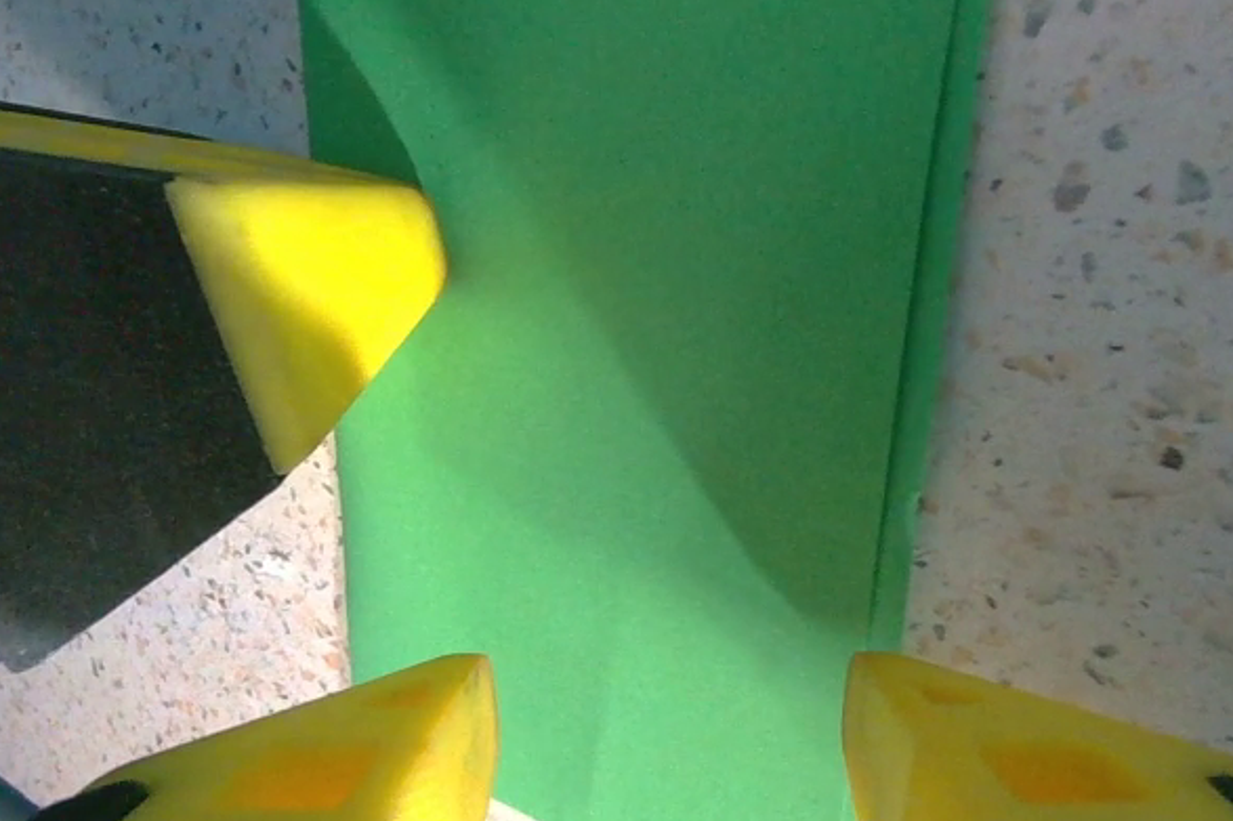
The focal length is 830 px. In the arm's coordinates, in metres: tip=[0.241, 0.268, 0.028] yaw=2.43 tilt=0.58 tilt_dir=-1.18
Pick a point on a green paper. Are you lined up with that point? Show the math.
Green paper: pixel (633, 467)
Going straight down, the gripper lands at: (739, 627)
Gap right in the picture ~ -0.016 m
Gap up in the picture ~ 0.020 m
Picture right, in the arm's axes = (cos(yaw), sin(yaw)) = (cos(2.43), sin(2.43)) = (-0.757, 0.653)
Picture up, in the arm's axes = (-sin(yaw), cos(yaw)) = (-0.653, -0.757)
Move = gap right * picture right + gap up * picture up = -0.016 * (-0.757, 0.653) + 0.020 * (-0.653, -0.757) = (-0.001, -0.026) m
Goal = tip + move = (0.241, 0.268) + (-0.001, -0.026) = (0.240, 0.242) m
Distance to move = sqrt((-0.001)**2 + (-0.026)**2) = 0.026 m
Lined up (within 0.02 m)? 0.026 >= 0.02, so no
